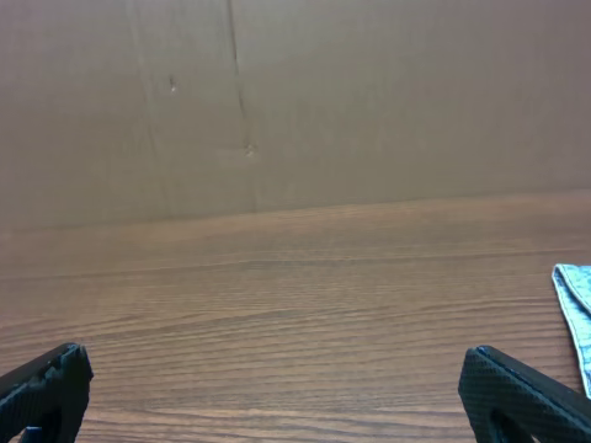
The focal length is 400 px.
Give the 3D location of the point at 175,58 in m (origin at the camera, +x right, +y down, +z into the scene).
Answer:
(-0.174, -0.236, 0.567)

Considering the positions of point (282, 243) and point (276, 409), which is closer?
point (276, 409)

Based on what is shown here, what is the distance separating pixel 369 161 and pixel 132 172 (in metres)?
0.381

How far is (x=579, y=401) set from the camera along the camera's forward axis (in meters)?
0.067

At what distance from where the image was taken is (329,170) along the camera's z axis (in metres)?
0.624

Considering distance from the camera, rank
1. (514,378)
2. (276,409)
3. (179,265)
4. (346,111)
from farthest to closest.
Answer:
(346,111)
(179,265)
(276,409)
(514,378)

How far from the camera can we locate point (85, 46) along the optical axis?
1.849 feet

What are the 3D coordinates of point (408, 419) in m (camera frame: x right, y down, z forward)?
(0.080, 0.141, 0.289)

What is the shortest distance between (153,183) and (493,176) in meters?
0.532

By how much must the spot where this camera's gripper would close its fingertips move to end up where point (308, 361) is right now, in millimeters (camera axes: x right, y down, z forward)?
(16, 87, 253)

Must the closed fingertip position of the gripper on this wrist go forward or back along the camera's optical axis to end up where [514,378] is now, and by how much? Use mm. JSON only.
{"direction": "back", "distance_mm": 17}

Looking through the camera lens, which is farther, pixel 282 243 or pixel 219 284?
pixel 282 243

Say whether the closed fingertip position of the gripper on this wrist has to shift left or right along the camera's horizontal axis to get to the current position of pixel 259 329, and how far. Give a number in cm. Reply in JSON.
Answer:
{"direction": "left", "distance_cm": 3.1}

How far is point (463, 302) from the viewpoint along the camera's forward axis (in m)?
0.401

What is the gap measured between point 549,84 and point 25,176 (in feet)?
2.690

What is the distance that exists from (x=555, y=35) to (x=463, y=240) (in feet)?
0.996

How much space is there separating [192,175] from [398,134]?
0.324m

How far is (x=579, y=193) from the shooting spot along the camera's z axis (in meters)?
0.593

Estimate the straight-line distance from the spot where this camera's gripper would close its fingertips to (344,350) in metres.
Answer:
0.277

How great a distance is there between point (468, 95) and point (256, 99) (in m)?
0.301

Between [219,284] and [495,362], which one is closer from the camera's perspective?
[495,362]

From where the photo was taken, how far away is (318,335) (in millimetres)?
377

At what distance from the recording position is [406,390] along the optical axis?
12.25 inches

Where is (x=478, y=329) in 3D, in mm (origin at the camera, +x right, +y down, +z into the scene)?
(162, 96, 364)

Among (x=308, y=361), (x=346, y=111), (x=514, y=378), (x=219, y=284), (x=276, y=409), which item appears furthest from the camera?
(x=346, y=111)

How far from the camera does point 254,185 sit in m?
0.639

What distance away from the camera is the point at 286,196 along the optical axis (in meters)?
0.644
